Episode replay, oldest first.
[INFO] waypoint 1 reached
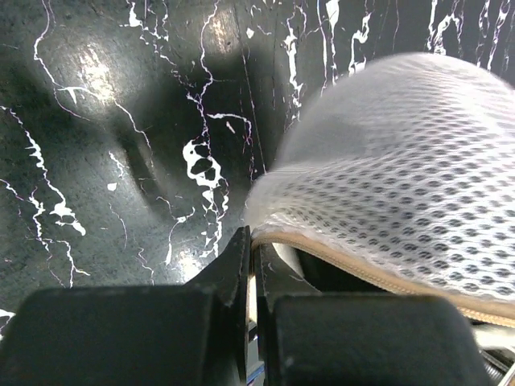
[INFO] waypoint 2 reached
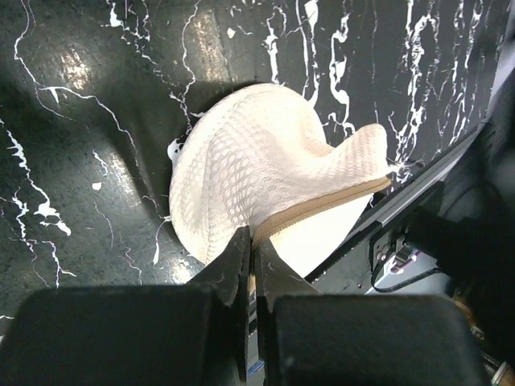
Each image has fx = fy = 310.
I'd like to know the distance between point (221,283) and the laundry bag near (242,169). 9.8 centimeters
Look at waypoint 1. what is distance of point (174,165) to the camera 21.7 centimeters
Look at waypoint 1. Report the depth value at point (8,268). 18.0 centimeters
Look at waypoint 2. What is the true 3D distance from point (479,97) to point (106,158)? 58.8 centimeters
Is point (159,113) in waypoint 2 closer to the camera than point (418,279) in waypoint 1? no
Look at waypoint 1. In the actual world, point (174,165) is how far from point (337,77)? 16.3 centimeters
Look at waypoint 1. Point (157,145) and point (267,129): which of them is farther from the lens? point (267,129)
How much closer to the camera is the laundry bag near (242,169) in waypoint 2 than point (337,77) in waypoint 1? 10.0 centimeters
